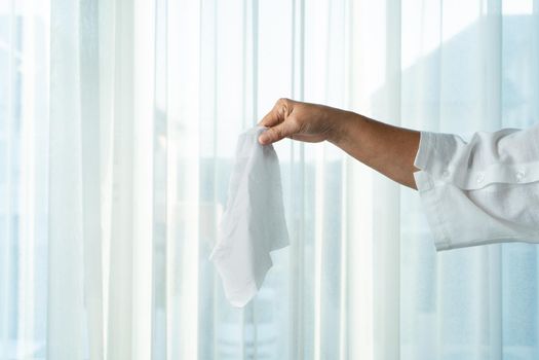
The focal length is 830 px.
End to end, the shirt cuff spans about 0.2 meters.
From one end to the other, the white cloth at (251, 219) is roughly 0.3 meters.
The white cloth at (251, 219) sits 1.4 meters from the camera.
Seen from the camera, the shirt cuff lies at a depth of 1.3 meters.
